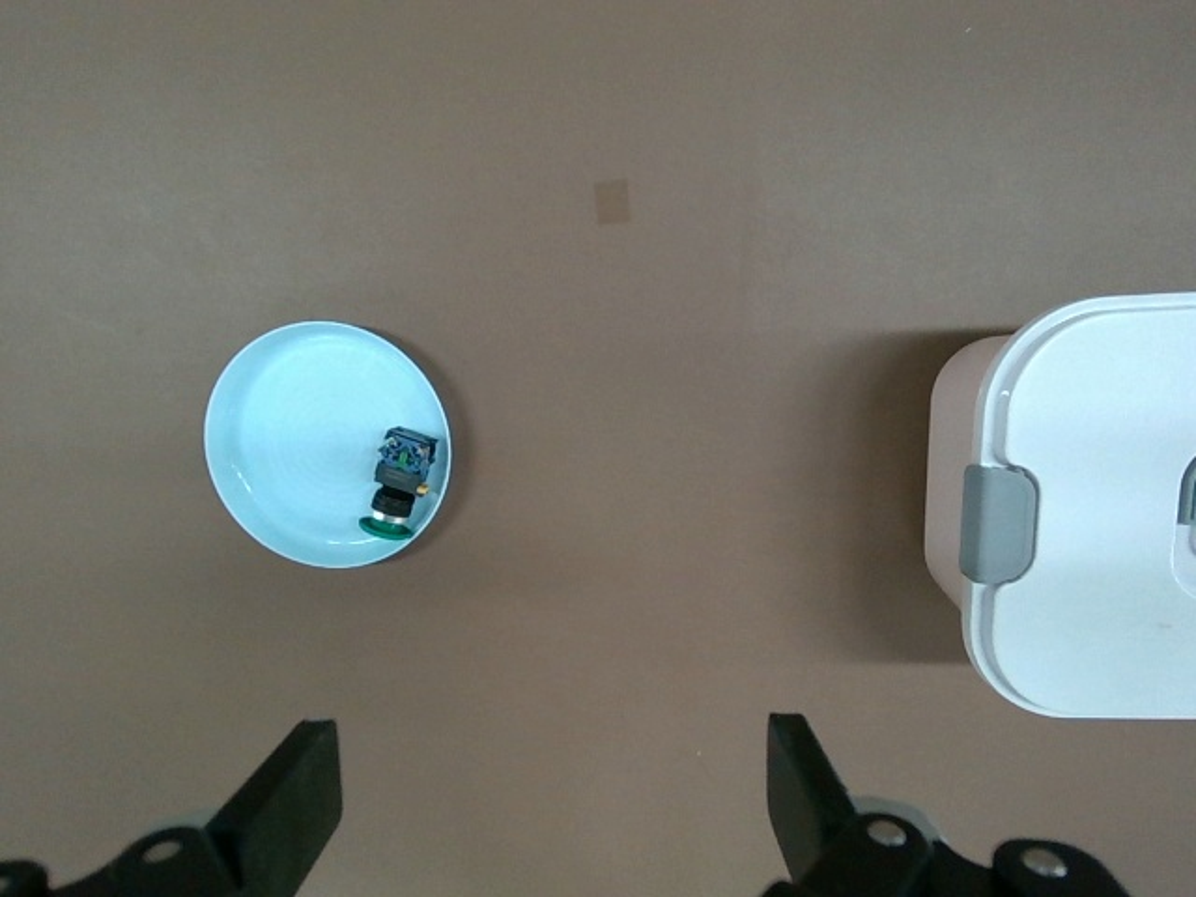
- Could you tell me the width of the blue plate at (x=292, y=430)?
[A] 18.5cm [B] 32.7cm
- A
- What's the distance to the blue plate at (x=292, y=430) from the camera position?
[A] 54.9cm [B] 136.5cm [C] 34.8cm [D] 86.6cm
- A
